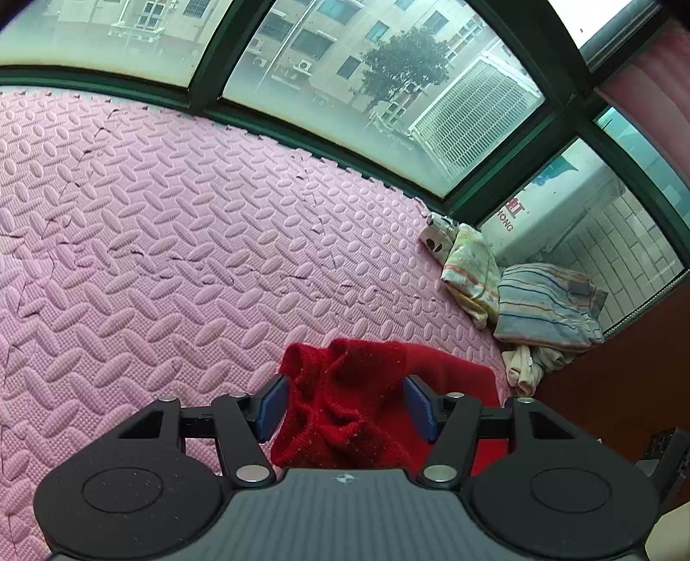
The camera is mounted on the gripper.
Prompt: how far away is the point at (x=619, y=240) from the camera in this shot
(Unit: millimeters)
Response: Approximately 840 millimeters

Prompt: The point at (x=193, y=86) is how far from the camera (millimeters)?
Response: Approximately 373 millimeters

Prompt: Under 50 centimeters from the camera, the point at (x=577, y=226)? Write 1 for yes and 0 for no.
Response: 0

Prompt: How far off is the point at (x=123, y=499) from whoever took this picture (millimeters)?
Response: Approximately 44 millimeters

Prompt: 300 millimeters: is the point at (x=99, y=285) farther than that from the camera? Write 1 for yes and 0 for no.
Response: 0

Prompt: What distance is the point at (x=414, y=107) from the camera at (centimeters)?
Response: Approximately 52.9 centimeters

